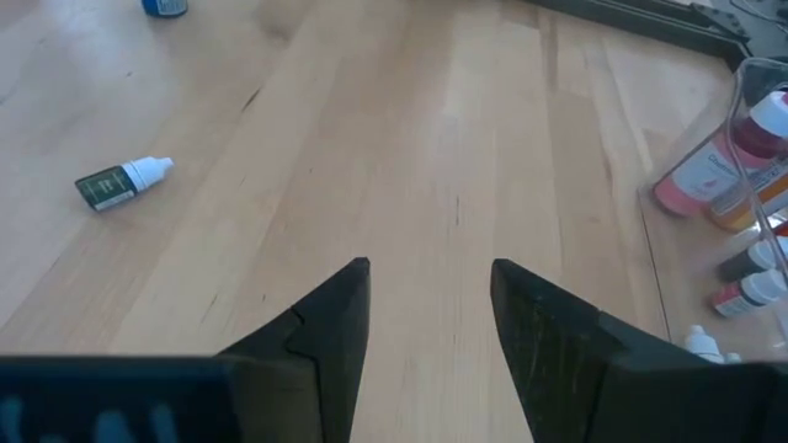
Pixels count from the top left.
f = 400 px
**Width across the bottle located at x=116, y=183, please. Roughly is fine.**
about 18 millimeters

